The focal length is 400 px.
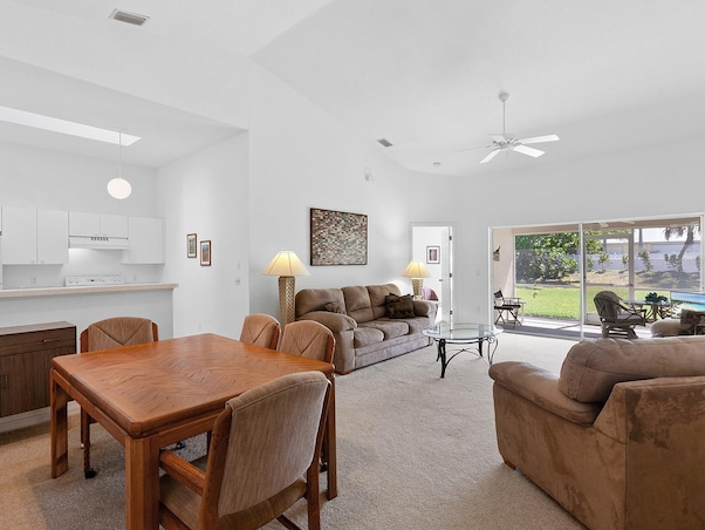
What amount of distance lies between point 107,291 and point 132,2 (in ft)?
9.04

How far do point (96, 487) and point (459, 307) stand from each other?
6.57 metres

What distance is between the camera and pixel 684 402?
171 cm

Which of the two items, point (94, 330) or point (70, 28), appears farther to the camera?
point (70, 28)

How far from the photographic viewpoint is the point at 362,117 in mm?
6013

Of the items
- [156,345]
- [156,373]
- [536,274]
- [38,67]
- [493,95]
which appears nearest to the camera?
[156,373]

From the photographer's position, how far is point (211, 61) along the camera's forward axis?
4453mm

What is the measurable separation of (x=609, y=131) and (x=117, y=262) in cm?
794

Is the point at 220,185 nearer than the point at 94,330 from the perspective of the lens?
No

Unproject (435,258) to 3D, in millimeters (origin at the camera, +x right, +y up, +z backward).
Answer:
(1812, 144, -8727)

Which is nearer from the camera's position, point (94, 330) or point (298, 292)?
point (94, 330)

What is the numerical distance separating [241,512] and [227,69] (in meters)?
4.65

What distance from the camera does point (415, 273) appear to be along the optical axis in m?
6.98

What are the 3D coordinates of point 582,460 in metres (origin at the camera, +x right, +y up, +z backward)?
(1.09, -0.92, -1.89)

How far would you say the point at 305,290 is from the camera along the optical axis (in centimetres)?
545

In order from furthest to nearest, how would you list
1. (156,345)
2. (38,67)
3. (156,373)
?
(38,67), (156,345), (156,373)

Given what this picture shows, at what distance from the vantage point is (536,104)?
5.14 m

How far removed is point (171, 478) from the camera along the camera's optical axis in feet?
5.34

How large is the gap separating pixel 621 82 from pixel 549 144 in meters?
1.63

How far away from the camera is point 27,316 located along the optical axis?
12.1ft

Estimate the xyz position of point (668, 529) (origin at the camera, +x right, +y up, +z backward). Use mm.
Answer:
(1371, -1146, -1747)

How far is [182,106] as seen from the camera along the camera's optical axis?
423 centimetres

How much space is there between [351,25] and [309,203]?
2484 mm
